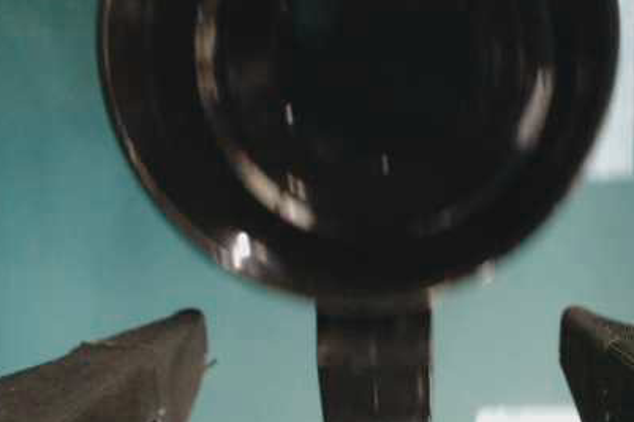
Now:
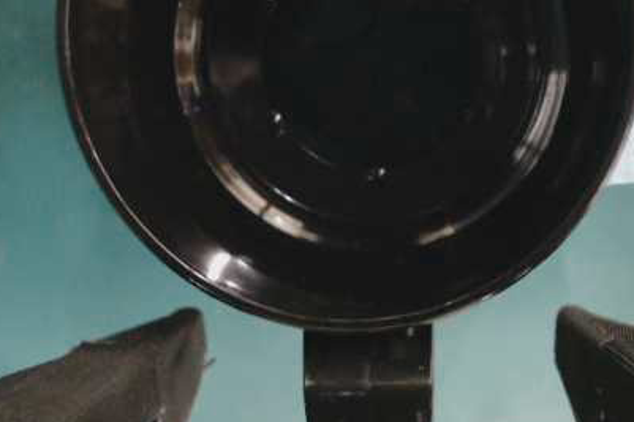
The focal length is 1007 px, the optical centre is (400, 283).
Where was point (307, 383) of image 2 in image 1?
[321, 350]
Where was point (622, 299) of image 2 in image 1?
[609, 285]
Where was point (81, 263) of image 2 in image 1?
[102, 254]
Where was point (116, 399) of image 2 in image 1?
on the gripper
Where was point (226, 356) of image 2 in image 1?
[239, 341]
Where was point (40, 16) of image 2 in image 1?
[66, 23]
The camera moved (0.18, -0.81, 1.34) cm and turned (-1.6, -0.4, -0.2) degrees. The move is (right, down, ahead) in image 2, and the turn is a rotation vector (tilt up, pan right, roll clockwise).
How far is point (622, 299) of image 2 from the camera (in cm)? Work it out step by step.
Same point in image 1: (609, 285)
Lens distortion: small
Without the rotation = (609, 285) rotated by (1.6, 0.4, 0.2) degrees = (616, 258)
Parallax in y = 258 − 299 = -41 px
Pixels from centre = 258 − 283 = -25 px
Depth = (focal length × move down − pixels from centre × move ahead) ÷ parallax = (1007 × (-0.81) − (-25) × 1.34) ÷ (-41) = (-815.67 − (-33.5)) ÷ (-41) = -782.17 ÷ (-41) = 19.1 cm
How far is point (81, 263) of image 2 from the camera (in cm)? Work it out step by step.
Same point in image 1: (102, 254)
Lens distortion: small
Without the rotation = (102, 254) rotated by (1.6, 0.4, 0.2) degrees = (109, 225)
Parallax in y = 225 − 263 = -38 px
Pixels from centre = 225 − 283 = -58 px
Depth = (focal length × move down − pixels from centre × move ahead) ÷ parallax = (1007 × (-0.81) − (-58) × 1.34) ÷ (-38) = (-815.67 − (-77.72)) ÷ (-38) = -737.95 ÷ (-38) = 19.4 cm
